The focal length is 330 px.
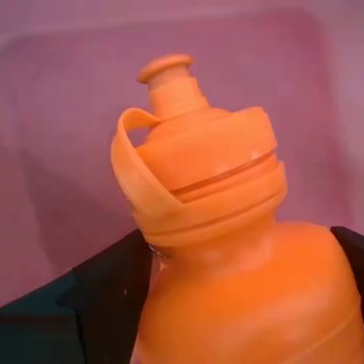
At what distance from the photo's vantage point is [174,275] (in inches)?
3.40

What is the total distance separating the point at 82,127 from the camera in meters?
0.156

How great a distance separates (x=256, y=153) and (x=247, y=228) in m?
0.019

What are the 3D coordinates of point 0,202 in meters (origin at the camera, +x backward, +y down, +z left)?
(-0.152, 0.009, 0.079)

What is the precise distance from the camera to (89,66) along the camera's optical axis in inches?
6.10

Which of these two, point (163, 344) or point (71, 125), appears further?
point (71, 125)

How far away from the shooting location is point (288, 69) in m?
0.173

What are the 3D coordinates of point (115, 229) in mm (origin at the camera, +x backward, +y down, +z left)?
(-162, 23, 31)

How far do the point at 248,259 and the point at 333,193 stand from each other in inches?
4.98

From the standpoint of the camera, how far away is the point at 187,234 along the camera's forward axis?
80 mm

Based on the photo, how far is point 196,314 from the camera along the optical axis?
78 mm

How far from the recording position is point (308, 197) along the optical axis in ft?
0.594

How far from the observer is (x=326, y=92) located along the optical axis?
17.9 centimetres

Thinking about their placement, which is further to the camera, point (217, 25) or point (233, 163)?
point (217, 25)

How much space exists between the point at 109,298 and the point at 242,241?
34mm

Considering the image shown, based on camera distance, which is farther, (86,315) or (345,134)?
(345,134)
